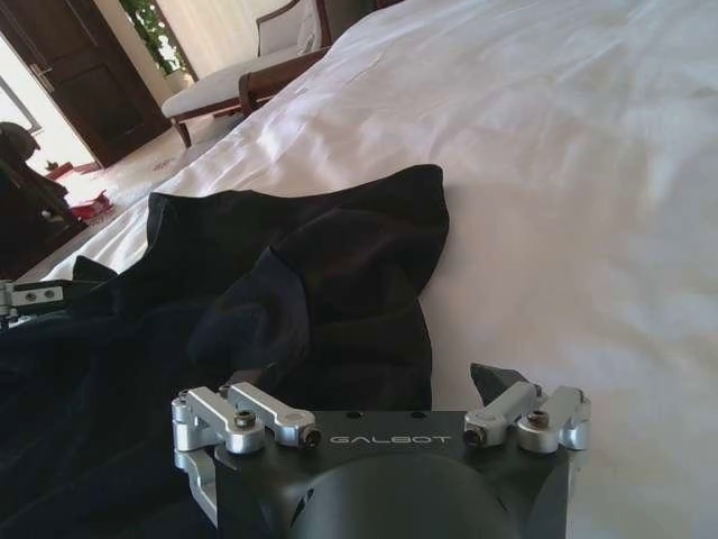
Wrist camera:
Could you check which is nearer to the camera, the spot at pixel (668, 455) or the spot at pixel (340, 184)?
Answer: spot at pixel (668, 455)
Could you check which is nearer to the camera, the spot at pixel (178, 520) or the spot at pixel (198, 146)?
Answer: spot at pixel (178, 520)
Could you check which is nearer to the camera, the spot at pixel (83, 20) or the spot at pixel (332, 430)?
Answer: spot at pixel (332, 430)
